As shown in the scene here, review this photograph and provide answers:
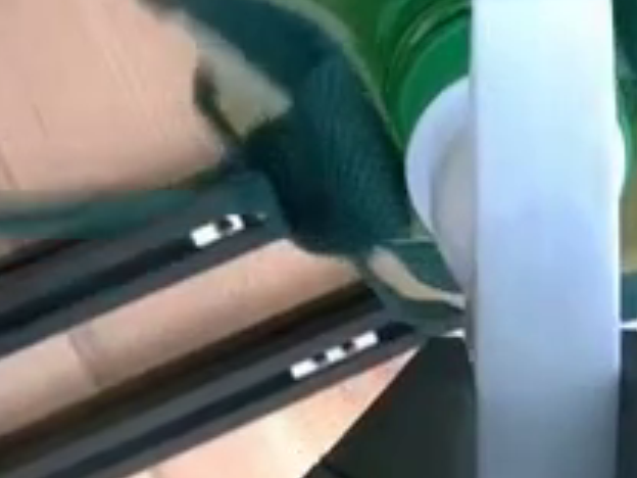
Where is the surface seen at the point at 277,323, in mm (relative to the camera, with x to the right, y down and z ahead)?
(-12, 26, 309)

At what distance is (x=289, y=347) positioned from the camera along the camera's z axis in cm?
30.4

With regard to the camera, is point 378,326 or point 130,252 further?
point 378,326

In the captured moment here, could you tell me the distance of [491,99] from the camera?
92 mm

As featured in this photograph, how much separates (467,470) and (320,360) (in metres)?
0.230

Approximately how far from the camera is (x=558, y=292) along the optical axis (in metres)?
0.089

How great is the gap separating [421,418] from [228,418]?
23.4cm

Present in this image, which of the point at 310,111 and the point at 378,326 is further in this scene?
the point at 378,326

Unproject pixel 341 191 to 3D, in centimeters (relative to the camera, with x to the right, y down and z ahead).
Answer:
(0.4, -0.7, 14.3)

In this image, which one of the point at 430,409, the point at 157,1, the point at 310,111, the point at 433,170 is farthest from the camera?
the point at 157,1

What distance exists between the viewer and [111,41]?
0.890ft

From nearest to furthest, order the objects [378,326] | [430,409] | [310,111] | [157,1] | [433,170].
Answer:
[430,409] → [433,170] → [310,111] → [157,1] → [378,326]

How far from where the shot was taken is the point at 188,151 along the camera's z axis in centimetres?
28.9

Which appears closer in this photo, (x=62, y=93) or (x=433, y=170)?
(x=433, y=170)

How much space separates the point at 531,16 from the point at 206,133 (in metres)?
0.203

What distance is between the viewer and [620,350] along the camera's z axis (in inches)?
3.50

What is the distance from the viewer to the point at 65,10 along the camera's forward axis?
26.5 cm

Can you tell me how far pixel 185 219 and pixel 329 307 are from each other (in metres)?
0.056

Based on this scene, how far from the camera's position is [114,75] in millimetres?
275

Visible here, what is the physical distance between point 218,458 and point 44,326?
0.080 metres

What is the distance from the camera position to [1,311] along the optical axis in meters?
0.281

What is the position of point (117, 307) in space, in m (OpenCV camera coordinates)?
(-0.055, 0.019, 0.285)
